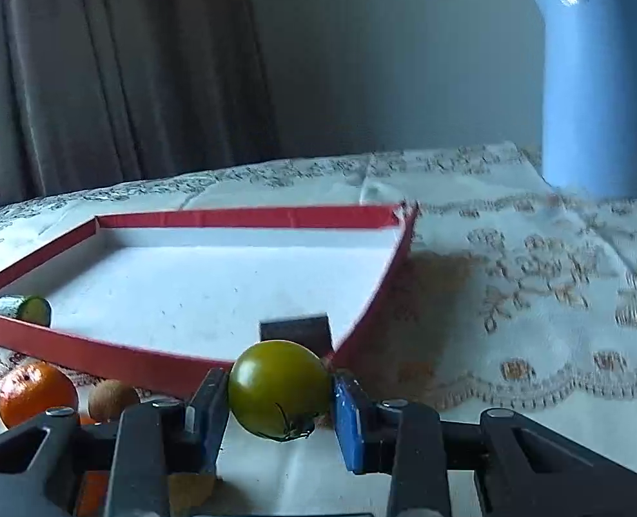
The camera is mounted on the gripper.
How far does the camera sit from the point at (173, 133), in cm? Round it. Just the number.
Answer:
114
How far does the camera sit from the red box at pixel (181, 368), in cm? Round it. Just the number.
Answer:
22
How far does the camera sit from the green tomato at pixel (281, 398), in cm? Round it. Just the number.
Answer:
12
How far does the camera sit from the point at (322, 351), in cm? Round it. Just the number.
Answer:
22
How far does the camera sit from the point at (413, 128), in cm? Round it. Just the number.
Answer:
122
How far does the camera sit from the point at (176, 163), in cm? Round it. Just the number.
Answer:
115
